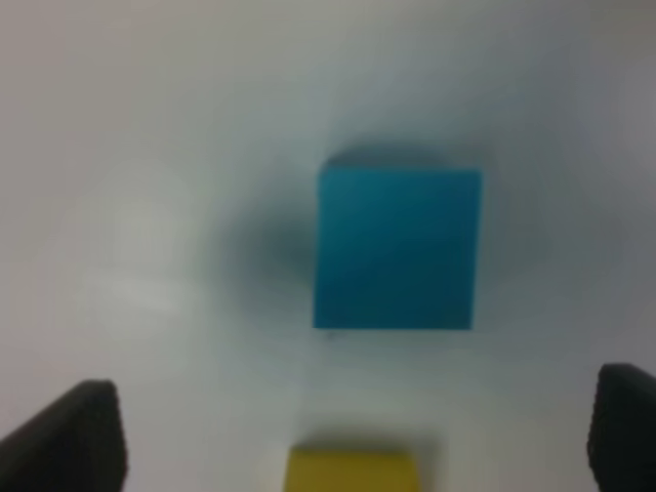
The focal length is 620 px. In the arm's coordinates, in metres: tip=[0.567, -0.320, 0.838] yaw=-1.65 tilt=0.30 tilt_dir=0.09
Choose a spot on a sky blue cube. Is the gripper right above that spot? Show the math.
Sky blue cube: at (400, 228)
Where the gripper would land: (341, 324)
Offset right in the image ≈ 0.014 m
Offset up in the image ≈ 0.031 m
Image right, in the arm's axes = (cos(yaw), sin(yaw)) = (cos(-1.65), sin(-1.65)) = (-0.079, -0.997)
Image up, in the arm's axes = (-sin(yaw), cos(yaw)) = (0.997, -0.079)
Move = offset right * image right + offset up * image up = 0.014 * (-0.079, -0.997) + 0.031 * (0.997, -0.079) = (0.030, -0.016) m
Goal = tip + move = (0.567, -0.320) + (0.030, -0.016) = (0.597, -0.336) m
Length of the move = sqrt(0.030^2 + (-0.016)^2) = 0.034 m
Lined up (within 0.02 m)? 0.034 >= 0.02, so no
